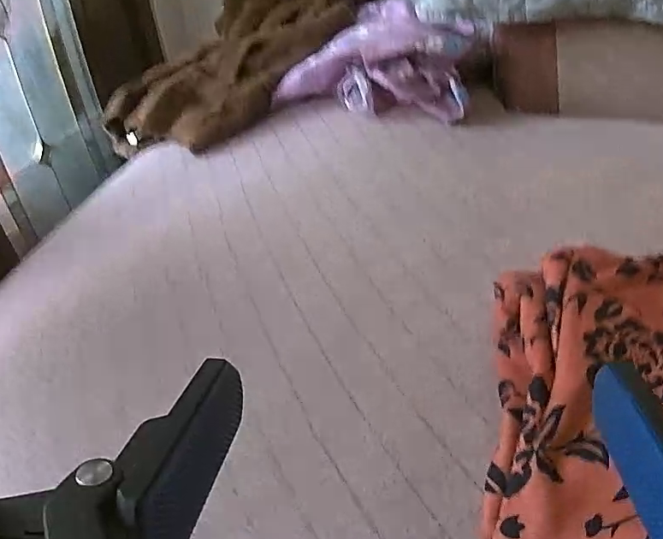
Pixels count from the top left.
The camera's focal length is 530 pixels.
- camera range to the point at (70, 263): 22.7 inches
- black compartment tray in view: No
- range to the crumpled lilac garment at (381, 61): 25.1 inches
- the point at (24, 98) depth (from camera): 34.3 inches
